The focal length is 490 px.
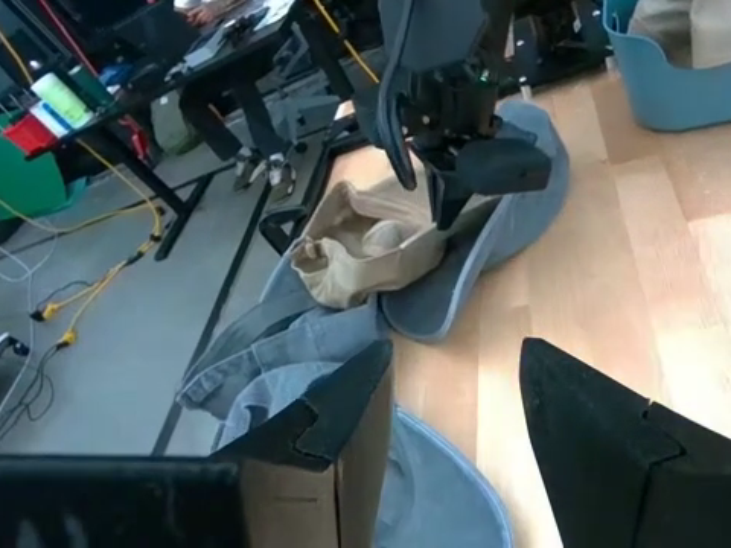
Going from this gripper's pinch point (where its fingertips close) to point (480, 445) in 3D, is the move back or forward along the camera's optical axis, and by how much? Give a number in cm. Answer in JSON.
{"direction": "forward", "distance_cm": 25.5}

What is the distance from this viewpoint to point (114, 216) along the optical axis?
3.695 m

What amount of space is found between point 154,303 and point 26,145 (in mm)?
937

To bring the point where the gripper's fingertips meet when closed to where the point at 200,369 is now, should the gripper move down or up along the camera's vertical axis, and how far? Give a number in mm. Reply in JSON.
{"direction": "down", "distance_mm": 68}

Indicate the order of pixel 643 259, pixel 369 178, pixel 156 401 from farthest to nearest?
pixel 156 401
pixel 369 178
pixel 643 259

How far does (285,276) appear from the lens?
0.571m

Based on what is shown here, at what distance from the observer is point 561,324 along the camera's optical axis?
39.4cm

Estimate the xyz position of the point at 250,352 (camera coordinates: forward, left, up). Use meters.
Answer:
(0.459, 0.103, -0.072)

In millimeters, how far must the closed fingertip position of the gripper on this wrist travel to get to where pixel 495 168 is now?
248

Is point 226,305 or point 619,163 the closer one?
point 619,163

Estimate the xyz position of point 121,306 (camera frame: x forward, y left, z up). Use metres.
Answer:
(2.749, 1.300, -0.176)

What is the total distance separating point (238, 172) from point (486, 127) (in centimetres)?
276.0

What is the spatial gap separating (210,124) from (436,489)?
110.96 inches

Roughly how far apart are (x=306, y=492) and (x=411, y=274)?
0.411 meters

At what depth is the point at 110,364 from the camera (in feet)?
7.913

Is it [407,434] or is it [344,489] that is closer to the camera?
[344,489]

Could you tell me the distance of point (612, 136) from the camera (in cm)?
50.6

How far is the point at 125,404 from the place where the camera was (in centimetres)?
213.6

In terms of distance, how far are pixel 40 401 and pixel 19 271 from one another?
1816mm

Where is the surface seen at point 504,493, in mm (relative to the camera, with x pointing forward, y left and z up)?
(331, -97, -153)

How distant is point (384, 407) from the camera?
3.72 inches

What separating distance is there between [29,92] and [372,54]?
177.3 centimetres

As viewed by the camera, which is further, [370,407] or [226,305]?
[226,305]

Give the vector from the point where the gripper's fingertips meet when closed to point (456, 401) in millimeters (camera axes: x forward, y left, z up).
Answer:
(291, -55, -84)

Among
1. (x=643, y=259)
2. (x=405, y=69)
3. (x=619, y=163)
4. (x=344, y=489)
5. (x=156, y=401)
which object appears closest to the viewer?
(x=344, y=489)

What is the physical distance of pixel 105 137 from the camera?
111.95 inches

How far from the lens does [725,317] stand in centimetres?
33.0
